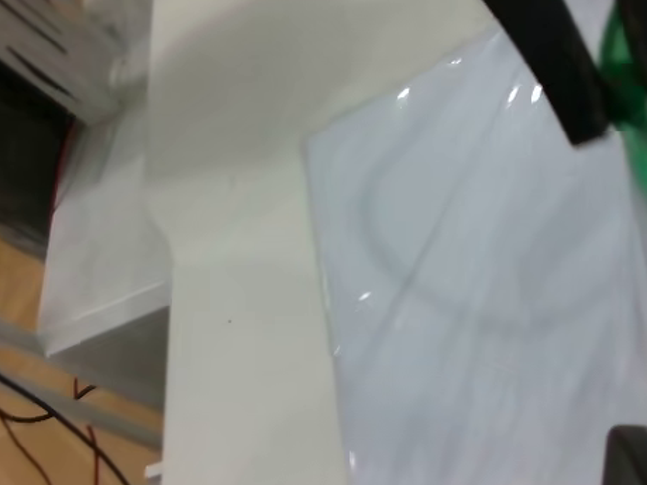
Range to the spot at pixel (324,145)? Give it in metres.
0.408 metres.
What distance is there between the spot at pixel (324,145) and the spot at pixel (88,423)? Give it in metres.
0.901 metres.
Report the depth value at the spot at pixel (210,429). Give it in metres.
0.373 metres.
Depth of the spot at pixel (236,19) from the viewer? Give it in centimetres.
50.1 centimetres.
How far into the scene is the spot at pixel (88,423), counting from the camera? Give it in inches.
47.0 inches.
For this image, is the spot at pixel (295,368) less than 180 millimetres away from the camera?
No.
